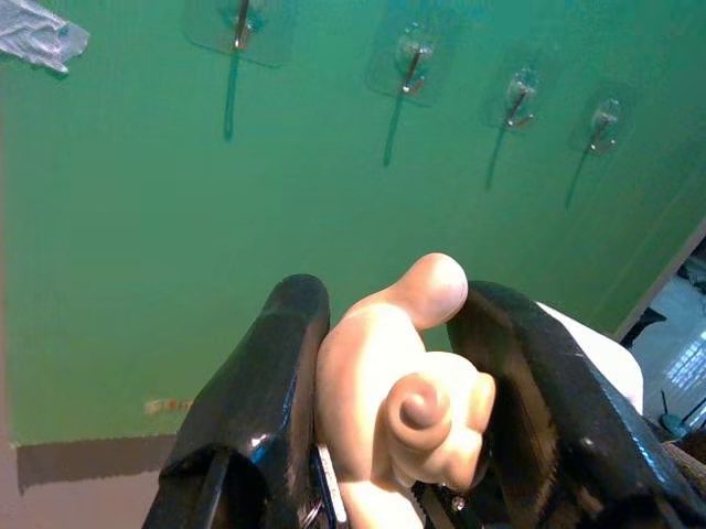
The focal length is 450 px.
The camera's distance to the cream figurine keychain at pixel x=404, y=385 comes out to 0.07 m.
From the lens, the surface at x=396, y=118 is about 0.29 m away.
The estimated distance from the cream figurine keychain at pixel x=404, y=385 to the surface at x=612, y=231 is 0.47 m.
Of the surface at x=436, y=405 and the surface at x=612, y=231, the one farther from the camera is the surface at x=612, y=231.
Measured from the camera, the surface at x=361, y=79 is 0.27 m away.
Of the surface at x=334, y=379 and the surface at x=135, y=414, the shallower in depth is the surface at x=334, y=379.
